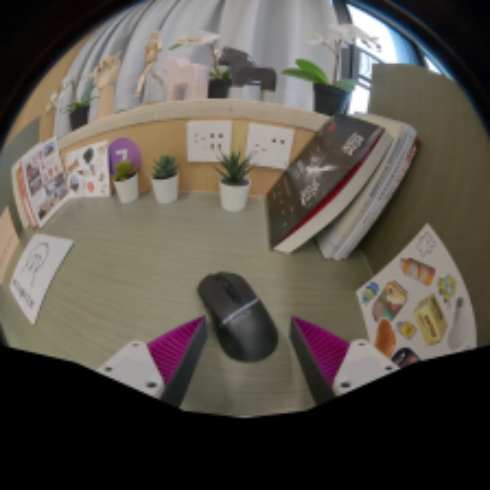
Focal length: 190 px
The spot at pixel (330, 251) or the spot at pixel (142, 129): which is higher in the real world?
the spot at pixel (142, 129)

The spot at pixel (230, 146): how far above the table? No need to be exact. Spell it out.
one hundred ten millimetres

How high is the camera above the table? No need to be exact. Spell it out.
one hundred ninety-eight millimetres

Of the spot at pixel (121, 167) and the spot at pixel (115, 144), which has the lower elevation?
the spot at pixel (121, 167)

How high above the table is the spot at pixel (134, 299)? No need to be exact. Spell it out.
zero millimetres

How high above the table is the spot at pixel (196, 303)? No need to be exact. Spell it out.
zero millimetres

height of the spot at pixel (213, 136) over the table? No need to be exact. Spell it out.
one hundred twenty-eight millimetres

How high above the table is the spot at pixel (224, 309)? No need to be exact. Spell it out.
thirty-five millimetres

